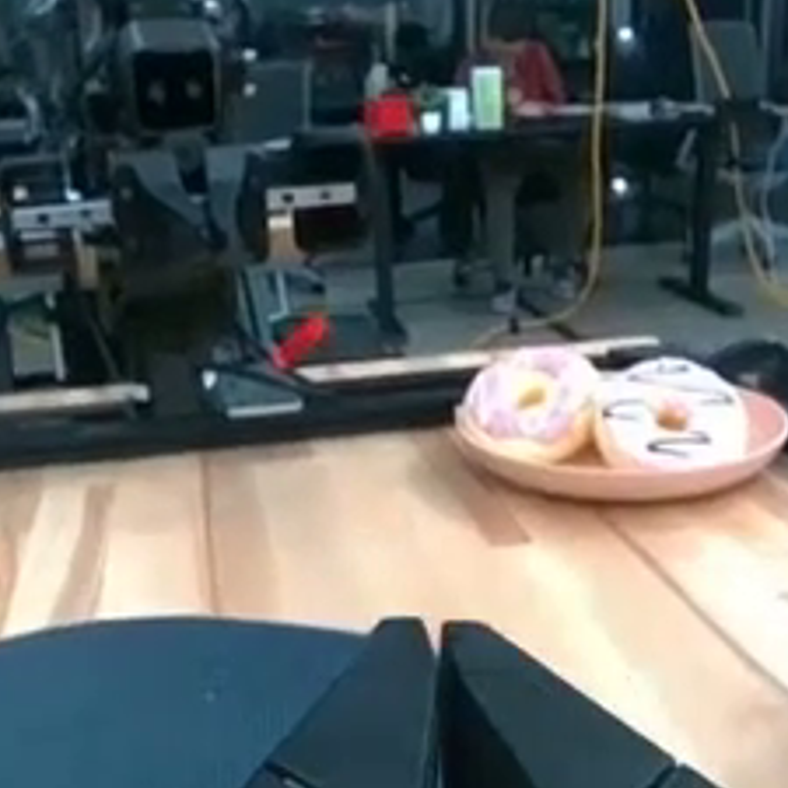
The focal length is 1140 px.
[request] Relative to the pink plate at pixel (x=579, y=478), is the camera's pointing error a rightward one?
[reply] no
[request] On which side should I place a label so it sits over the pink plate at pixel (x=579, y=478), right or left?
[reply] right
